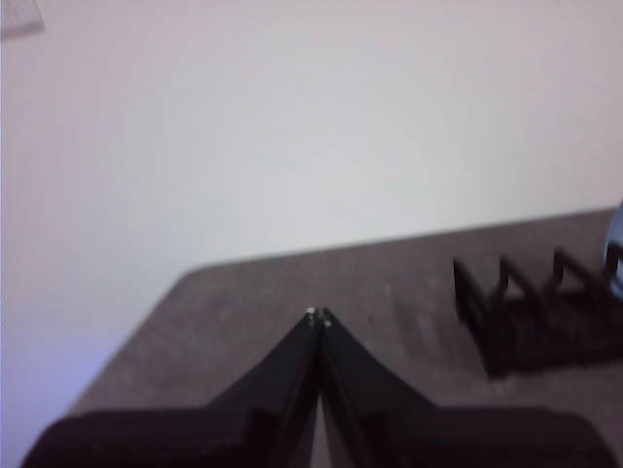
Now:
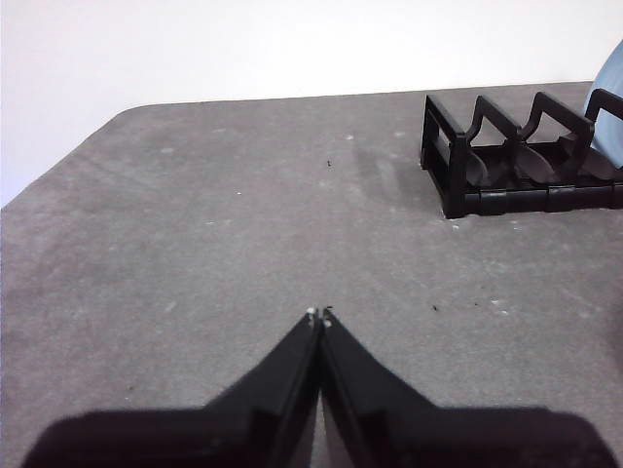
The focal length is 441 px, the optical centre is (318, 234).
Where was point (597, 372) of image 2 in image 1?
out of view
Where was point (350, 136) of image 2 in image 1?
[388, 288]
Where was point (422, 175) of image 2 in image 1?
[461, 330]
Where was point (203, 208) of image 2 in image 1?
hidden
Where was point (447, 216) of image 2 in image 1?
[489, 376]
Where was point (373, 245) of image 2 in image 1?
hidden
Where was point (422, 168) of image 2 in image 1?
[460, 321]
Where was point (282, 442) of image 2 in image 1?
on the gripper
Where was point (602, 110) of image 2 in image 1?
[620, 260]
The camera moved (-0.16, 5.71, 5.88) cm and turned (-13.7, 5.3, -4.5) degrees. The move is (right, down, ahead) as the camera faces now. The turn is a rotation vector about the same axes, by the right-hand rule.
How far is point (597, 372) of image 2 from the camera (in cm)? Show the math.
Same point in image 1: out of view, so can't triangulate
Depth by eye ≈ 25.1 cm
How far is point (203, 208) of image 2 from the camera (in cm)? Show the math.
Same point in image 1: hidden, so can't triangulate
Depth by eye ≈ 43.5 cm
